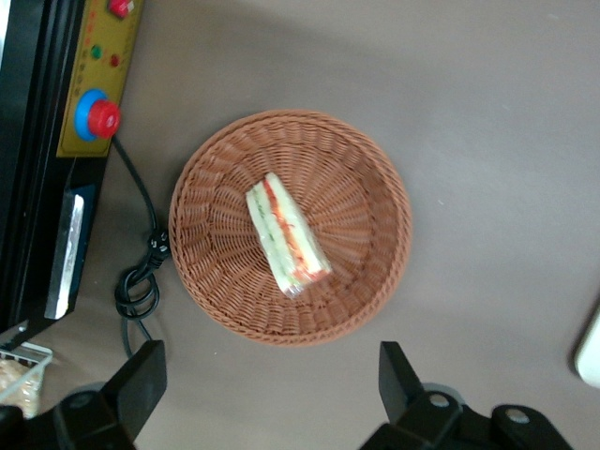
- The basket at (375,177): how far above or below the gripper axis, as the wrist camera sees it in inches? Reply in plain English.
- The TCP, moving up or down in the tool frame to center on the basket, needs to go 2.7 inches up.
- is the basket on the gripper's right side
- yes
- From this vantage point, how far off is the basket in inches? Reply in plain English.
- The camera depth at the basket is 17.3 inches.
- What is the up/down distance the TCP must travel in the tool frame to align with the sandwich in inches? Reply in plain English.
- In end-effector coordinates, the vertical delta from the gripper's pointing axis to the sandwich is 0.2 inches up.
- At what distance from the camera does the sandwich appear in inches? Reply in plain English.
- The distance from the camera to the sandwich is 15.6 inches.
